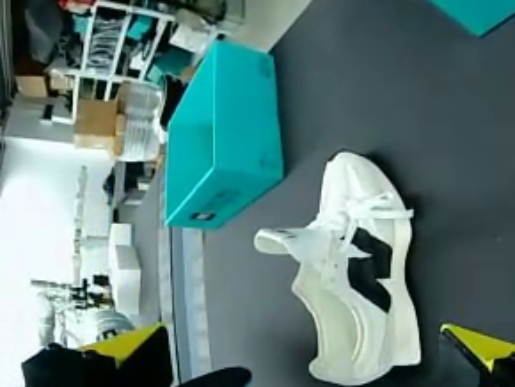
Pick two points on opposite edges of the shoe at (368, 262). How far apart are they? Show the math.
True span ≈ 14.5 cm
Edge pixels: (295, 294), (409, 245)
Span in the image = √((409 − 295)² + (294 − 245)²) = 124 px
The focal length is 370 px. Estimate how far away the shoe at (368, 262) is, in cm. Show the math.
Depth = focal length × true span ÷ span in the image = 370 × 14.5 ÷ 124 = 43.3 cm
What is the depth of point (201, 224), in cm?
90.8
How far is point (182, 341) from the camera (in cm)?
124.5
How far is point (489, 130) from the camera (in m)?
0.354
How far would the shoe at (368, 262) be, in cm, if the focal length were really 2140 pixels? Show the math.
Depth = focal length × true span ÷ span in the image = 2140 × 14.5 ÷ 124 = 250.2 cm
